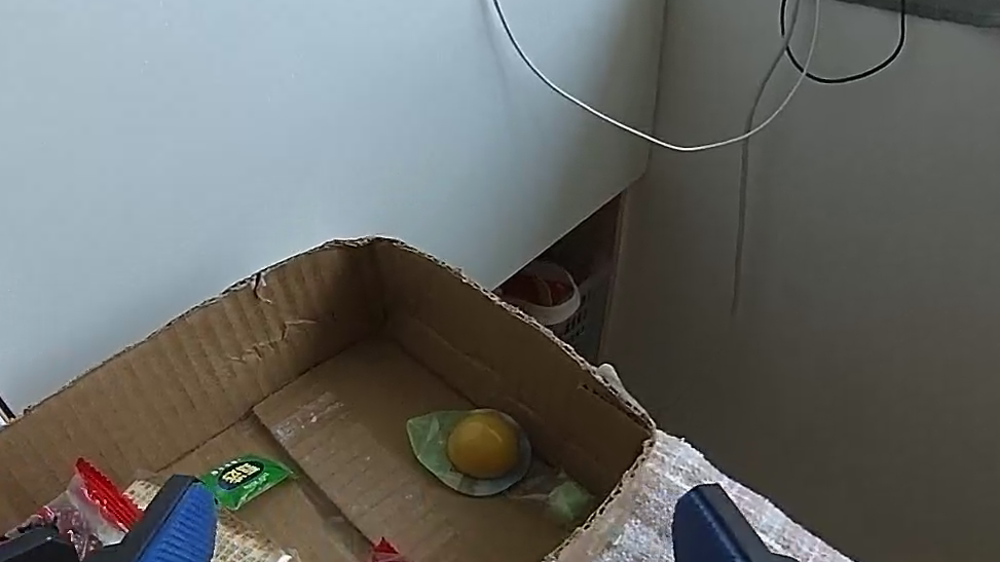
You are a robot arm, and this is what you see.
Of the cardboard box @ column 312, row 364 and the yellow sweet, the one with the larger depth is the cardboard box.
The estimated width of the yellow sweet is 1.1 in.
